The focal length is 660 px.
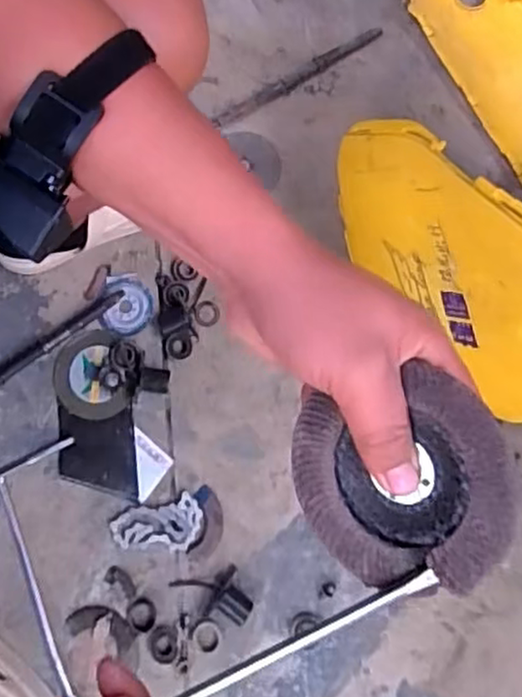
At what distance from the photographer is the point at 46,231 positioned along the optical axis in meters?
0.311

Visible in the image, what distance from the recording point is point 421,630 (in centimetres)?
89.4

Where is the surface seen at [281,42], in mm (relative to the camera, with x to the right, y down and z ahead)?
(33, -450, 901)

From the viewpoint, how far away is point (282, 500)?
869 millimetres

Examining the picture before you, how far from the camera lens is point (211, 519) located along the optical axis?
859mm

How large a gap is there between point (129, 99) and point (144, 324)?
571 mm

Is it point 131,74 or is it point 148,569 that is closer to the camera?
point 131,74

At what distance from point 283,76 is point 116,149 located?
67.0cm

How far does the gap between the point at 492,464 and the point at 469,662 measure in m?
0.665

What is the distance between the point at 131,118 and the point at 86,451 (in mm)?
610

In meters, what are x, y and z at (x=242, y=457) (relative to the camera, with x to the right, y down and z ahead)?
(-0.028, 0.116, 0.866)

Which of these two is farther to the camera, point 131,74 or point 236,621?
point 236,621

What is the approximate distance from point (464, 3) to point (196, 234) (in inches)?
33.49

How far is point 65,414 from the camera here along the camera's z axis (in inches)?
33.03

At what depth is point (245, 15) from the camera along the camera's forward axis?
89.6cm

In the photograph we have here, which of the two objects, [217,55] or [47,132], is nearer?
[47,132]

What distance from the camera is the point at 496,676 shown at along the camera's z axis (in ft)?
2.946

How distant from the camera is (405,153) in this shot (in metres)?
0.681

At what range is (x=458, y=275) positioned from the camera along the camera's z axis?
0.687 metres

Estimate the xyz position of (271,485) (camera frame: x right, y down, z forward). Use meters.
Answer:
(0.005, 0.146, 0.870)

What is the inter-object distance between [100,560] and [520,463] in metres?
0.520
